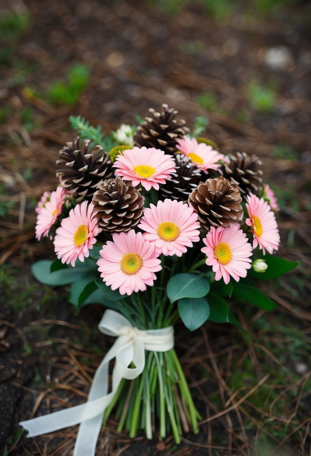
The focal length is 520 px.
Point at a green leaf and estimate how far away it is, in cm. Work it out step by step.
Pixel: (57, 275)
Edges: (31, 271), (84, 275)
Span in the image = sqrt((84 - 31)^2 + (275 - 271)^2) = 53 px
True span ≈ 6.9 cm
Depth = focal length * true span / span in the image = 520 * 6.9 / 53 = 67.7 cm
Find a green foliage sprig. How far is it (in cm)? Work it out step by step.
Pixel: (91, 132)
Edges: (69, 118), (114, 146)
Span in the image = sqrt((114 - 69)^2 + (146 - 118)^2) = 53 px
True span ≈ 6.4 cm
Depth = focal length * true span / span in the image = 520 * 6.4 / 53 = 62.8 cm
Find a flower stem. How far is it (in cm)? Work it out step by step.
Pixel: (161, 397)
Edges: (155, 351), (163, 438)
Span in the image = sqrt((163 - 155)^2 + (438 - 351)^2) = 87 px
True span ≈ 10.5 cm
Depth = focal length * true span / span in the image = 520 * 10.5 / 87 = 62.8 cm
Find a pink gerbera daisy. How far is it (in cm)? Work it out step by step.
Pixel: (128, 263)
Edges: (122, 232), (135, 291)
Span in the image = sqrt((135 - 122)^2 + (291 - 232)^2) = 60 px
True span ≈ 6.3 cm
Depth = focal length * true span / span in the image = 520 * 6.3 / 60 = 54.6 cm
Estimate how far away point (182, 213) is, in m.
0.539
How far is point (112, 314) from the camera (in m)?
0.637
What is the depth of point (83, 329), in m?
0.703
